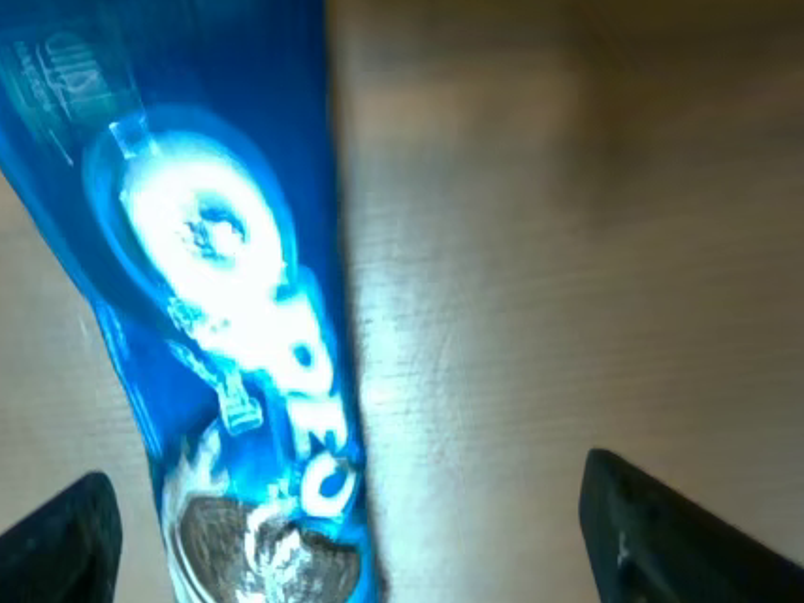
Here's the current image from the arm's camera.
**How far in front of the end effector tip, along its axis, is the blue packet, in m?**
0.030 m.

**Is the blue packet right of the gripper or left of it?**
Left.

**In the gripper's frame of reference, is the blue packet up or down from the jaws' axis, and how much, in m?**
0.064 m up.

